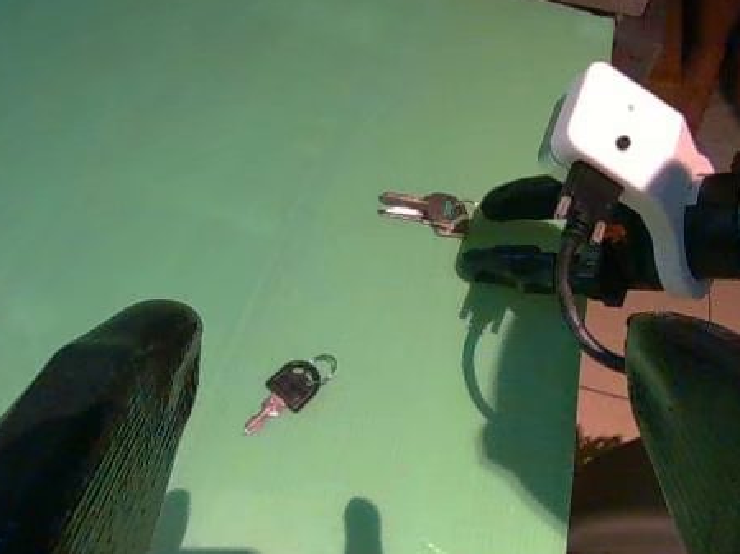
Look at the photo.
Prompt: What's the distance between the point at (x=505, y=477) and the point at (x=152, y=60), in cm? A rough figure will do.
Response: 34 cm

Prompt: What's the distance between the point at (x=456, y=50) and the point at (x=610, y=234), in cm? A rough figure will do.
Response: 22 cm

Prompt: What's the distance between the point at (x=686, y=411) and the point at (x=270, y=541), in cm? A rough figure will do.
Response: 22 cm

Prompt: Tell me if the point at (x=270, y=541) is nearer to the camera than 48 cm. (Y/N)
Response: Y

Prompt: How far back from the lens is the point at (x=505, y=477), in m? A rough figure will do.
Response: 0.29 m

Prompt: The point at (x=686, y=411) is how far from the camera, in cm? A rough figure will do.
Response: 8 cm

